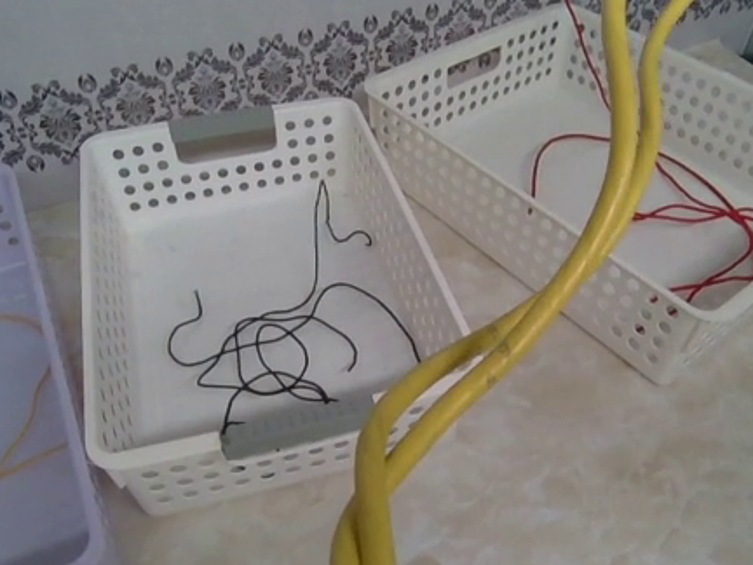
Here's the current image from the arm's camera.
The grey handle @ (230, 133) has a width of 31 mm.
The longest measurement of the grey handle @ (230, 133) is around 79 mm.
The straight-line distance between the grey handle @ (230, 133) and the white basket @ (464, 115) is 228 mm.
